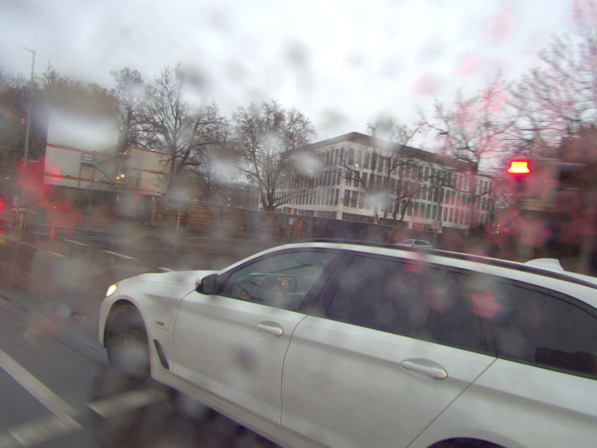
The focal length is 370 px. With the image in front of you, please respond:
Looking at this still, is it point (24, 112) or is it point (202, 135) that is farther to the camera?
point (202, 135)

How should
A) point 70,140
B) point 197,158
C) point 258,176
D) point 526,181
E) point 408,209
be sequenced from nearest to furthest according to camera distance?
point 526,181 → point 197,158 → point 70,140 → point 408,209 → point 258,176

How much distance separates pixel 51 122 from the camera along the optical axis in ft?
124

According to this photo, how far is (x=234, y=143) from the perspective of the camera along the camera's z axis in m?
27.9

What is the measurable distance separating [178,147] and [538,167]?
2569cm

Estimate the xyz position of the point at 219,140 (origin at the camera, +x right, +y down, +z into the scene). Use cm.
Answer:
(-568, -580, 2713)

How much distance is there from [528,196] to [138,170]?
54442 mm

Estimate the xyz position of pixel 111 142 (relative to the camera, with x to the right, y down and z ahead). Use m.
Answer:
(-19.75, -8.35, 40.44)

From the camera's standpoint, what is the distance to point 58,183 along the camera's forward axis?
3832 centimetres

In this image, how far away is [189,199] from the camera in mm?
26632

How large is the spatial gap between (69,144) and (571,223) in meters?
43.1

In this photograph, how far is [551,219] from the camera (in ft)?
60.0

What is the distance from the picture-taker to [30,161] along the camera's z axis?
2051 centimetres

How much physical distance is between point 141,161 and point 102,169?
534 inches

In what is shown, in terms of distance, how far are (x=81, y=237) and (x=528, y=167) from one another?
116 feet

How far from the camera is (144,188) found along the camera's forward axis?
53.6m

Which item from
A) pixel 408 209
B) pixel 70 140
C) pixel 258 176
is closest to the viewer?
pixel 70 140

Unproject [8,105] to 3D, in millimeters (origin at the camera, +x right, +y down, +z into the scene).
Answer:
(-34368, -13522, 46079)

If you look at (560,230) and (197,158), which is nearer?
(560,230)

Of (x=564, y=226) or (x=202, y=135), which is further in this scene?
(x=202, y=135)

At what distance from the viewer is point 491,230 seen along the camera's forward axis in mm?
22082

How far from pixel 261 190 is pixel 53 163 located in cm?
3050

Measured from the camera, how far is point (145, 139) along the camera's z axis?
60124mm
